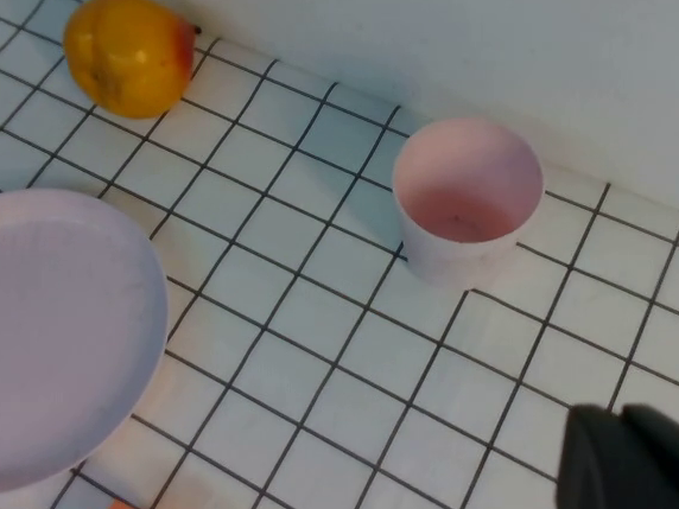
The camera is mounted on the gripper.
viewer distance to the spot at pixel x=351, y=445 ... 41 cm
Distance (the spot at pixel x=278, y=402, the spot at pixel x=209, y=132) ... 21 cm
real distance the spot at pixel x=534, y=323 to the spot at pixel x=167, y=377 ... 23 cm
